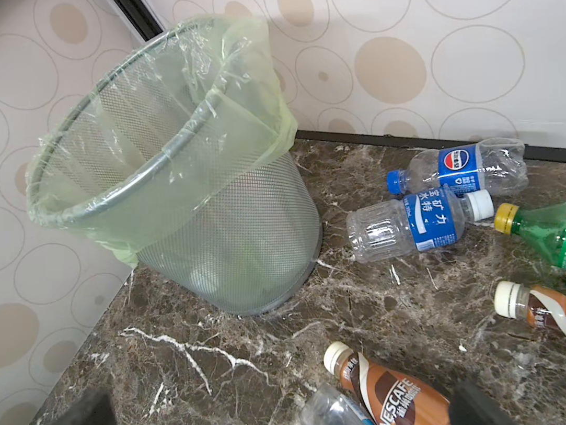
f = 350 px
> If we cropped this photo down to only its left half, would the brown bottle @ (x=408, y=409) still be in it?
no
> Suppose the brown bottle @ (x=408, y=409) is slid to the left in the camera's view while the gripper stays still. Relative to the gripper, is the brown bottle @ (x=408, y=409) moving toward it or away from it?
toward it
